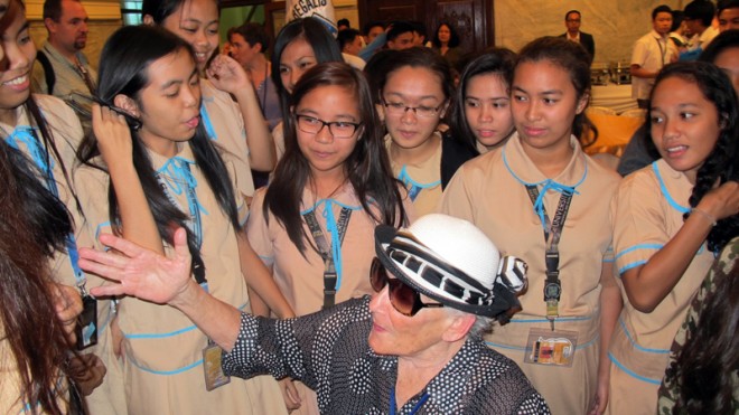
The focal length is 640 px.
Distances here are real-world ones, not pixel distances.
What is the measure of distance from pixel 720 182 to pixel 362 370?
155cm

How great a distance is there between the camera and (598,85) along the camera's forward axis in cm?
990

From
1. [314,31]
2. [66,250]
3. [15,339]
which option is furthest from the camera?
[314,31]

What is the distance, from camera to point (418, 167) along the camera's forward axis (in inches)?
119

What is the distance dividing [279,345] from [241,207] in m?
0.75

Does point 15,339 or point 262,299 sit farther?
point 262,299

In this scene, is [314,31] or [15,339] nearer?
[15,339]

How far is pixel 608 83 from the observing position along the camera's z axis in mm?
10289

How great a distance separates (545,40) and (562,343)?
124 cm

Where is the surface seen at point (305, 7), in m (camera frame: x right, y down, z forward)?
(-0.42, -1.30, 4.16)

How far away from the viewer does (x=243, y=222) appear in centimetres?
260

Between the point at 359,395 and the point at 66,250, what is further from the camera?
the point at 66,250

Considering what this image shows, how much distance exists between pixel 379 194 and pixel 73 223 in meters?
1.19

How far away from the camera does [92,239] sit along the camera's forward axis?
7.45ft

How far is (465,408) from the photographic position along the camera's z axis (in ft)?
5.43

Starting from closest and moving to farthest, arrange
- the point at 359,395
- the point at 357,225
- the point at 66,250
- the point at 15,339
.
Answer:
1. the point at 15,339
2. the point at 359,395
3. the point at 66,250
4. the point at 357,225

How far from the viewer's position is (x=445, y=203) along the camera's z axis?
272 centimetres

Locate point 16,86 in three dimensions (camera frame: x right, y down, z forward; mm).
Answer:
(-1183, -405, 2146)

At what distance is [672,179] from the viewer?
2.44 meters

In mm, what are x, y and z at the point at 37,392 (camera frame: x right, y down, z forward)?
(-629, 350, 1215)

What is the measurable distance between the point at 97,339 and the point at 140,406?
0.30 metres

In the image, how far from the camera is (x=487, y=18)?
41.7 ft

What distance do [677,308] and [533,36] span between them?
35.7 feet
